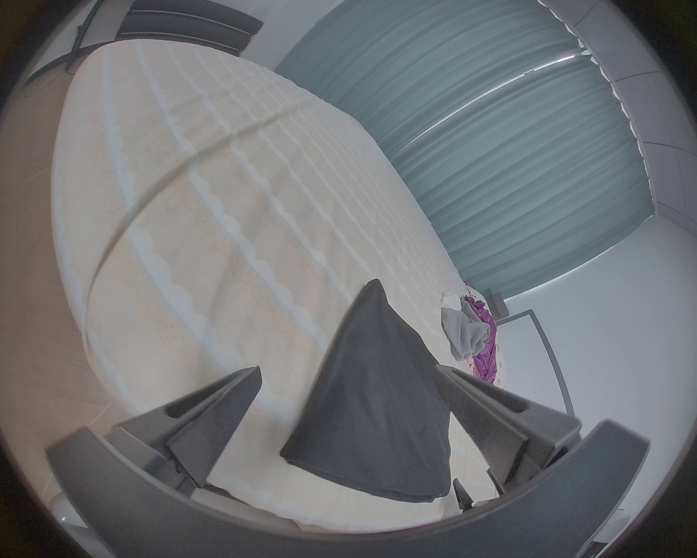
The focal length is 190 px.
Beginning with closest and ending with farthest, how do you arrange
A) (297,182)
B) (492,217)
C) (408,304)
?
(297,182)
(408,304)
(492,217)

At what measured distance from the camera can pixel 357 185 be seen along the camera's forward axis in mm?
450

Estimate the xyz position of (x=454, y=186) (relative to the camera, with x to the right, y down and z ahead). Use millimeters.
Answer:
(859, -747, 1294)

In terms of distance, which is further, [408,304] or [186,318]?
[408,304]

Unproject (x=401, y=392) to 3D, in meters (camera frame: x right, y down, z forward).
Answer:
(0.072, 0.151, 0.223)

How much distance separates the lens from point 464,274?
1.63 metres

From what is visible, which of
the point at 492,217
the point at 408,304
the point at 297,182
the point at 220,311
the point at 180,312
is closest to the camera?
the point at 180,312

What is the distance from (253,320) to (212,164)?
0.597 ft

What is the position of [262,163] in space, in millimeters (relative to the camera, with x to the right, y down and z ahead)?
(-119, -162, 223)

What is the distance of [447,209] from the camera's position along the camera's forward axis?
55.46 inches

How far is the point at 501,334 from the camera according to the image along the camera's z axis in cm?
122.2

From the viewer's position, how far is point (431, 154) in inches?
48.84

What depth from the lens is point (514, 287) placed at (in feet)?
4.76

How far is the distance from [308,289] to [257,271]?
59 millimetres

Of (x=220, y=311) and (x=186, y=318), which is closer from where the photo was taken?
(x=186, y=318)

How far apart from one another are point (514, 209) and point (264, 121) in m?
1.76

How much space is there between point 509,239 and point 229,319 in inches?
74.98

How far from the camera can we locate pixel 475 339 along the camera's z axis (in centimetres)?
48.4

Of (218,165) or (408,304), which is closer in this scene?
(218,165)

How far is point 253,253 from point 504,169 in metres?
1.76

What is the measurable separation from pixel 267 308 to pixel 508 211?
1.81 metres

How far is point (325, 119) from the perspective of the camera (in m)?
0.54

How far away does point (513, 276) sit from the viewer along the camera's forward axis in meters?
1.41
